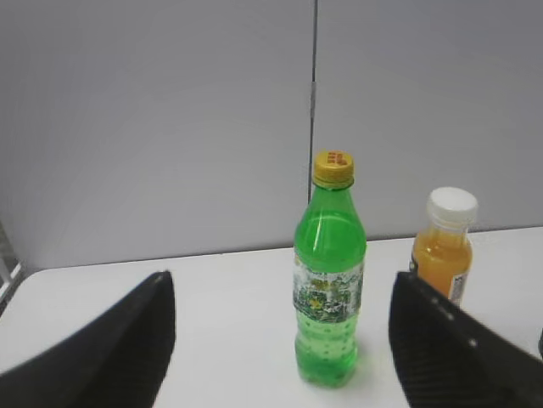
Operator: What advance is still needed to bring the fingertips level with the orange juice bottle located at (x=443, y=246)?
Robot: The orange juice bottle located at (x=443, y=246) is 0.241m ahead.
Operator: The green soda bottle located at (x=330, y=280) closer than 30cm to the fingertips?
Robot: Yes
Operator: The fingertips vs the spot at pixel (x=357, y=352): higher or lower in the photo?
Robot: In the photo, the fingertips appear higher than the spot at pixel (x=357, y=352).
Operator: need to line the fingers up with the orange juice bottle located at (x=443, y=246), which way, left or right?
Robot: The orange juice bottle located at (x=443, y=246)? right.
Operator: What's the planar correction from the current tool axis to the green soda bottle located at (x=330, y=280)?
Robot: The sideways and vertical offset from the gripper's axis to the green soda bottle located at (x=330, y=280) is 0.044m to the right and 0.116m down.
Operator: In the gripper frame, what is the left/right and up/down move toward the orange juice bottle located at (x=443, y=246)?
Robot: The in-plane displacement from the gripper axis to the orange juice bottle located at (x=443, y=246) amounts to 0.151m to the right and 0.107m down.
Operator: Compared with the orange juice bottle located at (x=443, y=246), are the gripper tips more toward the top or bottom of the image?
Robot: The gripper tips are nearer the bottom of the image than the orange juice bottle located at (x=443, y=246).
